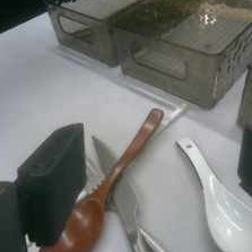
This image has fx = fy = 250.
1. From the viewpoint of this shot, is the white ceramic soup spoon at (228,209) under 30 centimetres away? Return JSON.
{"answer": true}
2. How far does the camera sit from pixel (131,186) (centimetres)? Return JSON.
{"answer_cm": 22.6}
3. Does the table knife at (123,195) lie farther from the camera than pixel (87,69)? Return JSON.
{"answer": false}
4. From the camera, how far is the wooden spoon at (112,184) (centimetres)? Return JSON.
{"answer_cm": 22.7}
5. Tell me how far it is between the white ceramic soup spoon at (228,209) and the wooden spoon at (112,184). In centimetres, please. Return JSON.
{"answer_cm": 10.2}
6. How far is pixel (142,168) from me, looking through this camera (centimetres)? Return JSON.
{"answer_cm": 25.3}
